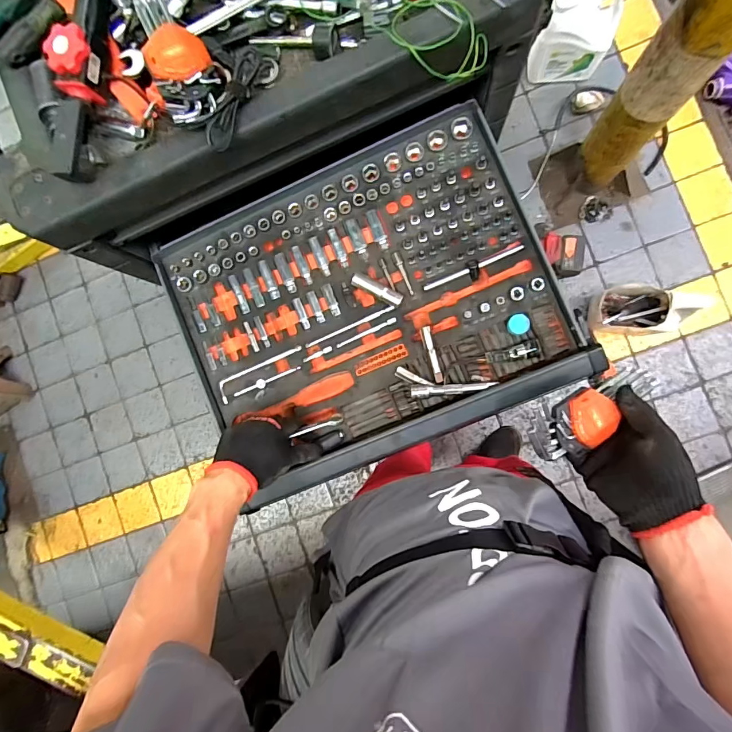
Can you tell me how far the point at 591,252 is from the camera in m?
1.372

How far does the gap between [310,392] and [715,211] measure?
1474 mm

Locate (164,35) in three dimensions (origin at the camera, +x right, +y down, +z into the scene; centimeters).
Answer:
(-21.6, -35.3, 45.0)

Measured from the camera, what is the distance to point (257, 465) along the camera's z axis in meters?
0.531

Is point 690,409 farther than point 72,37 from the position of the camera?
Yes

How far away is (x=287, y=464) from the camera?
55.8cm

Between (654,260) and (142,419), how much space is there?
6.038ft

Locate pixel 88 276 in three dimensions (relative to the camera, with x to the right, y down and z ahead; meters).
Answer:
(-1.039, -0.334, 1.573)

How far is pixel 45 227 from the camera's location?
50.6cm

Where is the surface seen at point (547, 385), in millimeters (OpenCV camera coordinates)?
(243, 26, 563)

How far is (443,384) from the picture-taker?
608 millimetres

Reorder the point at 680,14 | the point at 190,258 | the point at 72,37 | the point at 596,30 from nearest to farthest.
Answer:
1. the point at 72,37
2. the point at 190,258
3. the point at 680,14
4. the point at 596,30

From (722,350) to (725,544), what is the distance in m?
1.225

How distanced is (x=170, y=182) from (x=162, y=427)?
4.061ft

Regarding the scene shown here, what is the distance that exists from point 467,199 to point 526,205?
954mm

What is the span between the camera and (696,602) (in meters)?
0.371

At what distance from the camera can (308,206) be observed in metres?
0.645

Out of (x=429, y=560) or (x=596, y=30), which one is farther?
(x=596, y=30)

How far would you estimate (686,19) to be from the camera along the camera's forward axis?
2.446ft

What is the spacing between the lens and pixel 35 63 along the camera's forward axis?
1.609 ft

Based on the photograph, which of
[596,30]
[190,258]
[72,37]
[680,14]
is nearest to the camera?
[72,37]

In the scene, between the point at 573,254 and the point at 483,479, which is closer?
the point at 483,479

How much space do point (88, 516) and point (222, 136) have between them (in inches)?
65.17
